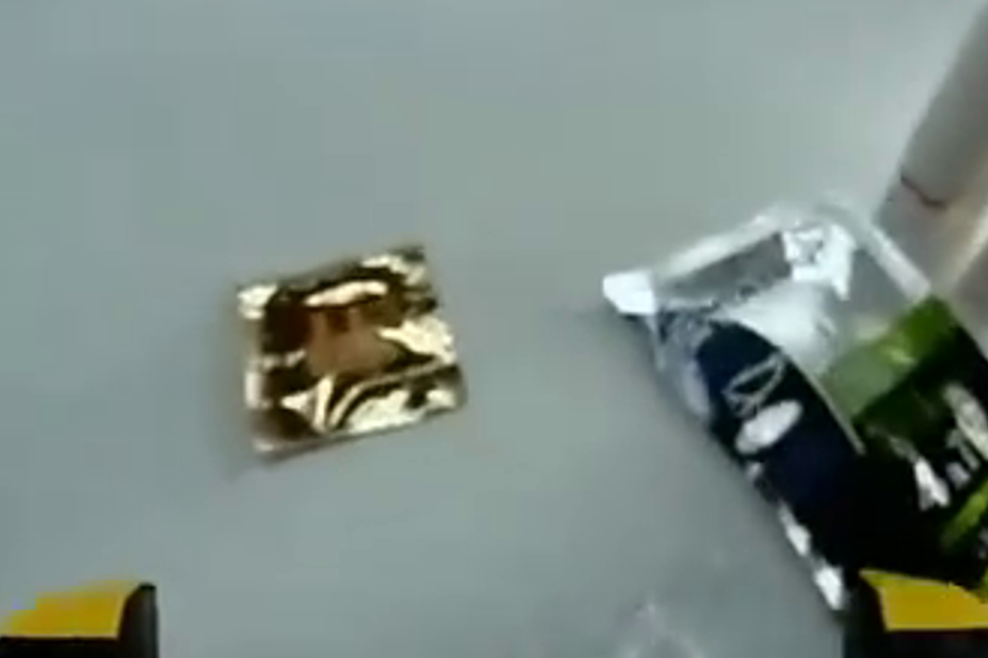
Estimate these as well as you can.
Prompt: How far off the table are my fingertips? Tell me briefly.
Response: The drop is 3.1 cm.

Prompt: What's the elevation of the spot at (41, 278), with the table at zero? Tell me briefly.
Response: It's 0.0 cm up.

